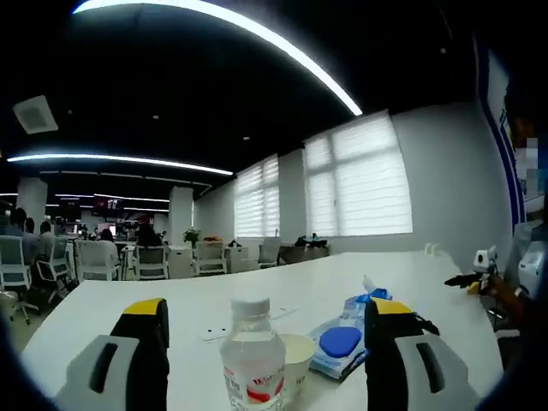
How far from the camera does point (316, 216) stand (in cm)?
280.8

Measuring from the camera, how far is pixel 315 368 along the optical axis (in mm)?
209

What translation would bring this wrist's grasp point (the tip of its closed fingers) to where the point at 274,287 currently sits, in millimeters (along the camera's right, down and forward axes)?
(22, 259, 634)

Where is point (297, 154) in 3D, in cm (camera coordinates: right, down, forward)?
(50.0, -113.3, 313.7)

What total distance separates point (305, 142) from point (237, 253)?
2329 millimetres

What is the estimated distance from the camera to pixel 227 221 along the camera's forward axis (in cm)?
483.9

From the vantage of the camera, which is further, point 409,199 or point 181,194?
point 181,194

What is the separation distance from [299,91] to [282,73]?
1.347 ft

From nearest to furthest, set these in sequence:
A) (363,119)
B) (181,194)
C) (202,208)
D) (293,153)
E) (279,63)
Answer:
1. (279,63)
2. (363,119)
3. (293,153)
4. (181,194)
5. (202,208)

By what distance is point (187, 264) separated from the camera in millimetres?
2660

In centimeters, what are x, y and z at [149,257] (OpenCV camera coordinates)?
(-171.6, 57.3, 212.6)

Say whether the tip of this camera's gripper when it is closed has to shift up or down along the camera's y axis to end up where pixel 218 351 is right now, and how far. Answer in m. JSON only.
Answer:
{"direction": "down", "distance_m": 0.216}

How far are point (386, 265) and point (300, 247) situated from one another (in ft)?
5.161

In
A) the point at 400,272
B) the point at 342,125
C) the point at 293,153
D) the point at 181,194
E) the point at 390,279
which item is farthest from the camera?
the point at 181,194

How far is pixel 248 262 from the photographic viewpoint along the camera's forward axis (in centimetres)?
309.3

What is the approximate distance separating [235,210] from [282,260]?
2250 mm

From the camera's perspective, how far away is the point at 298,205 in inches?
120.32

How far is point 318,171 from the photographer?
282.9 cm

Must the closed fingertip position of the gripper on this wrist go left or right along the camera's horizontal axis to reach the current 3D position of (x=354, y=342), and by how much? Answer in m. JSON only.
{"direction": "right", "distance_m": 0.167}

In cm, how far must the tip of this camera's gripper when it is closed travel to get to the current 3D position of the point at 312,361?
22.4

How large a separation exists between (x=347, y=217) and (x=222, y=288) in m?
2.152

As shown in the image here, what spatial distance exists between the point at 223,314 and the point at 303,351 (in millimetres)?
353

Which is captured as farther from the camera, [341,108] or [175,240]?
[175,240]

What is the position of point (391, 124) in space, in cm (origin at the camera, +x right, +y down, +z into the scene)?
(171.8, -130.4, 188.0)

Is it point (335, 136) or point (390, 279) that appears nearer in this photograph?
point (390, 279)

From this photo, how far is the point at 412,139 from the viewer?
5.468 ft

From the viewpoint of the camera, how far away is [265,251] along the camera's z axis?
9.624 feet
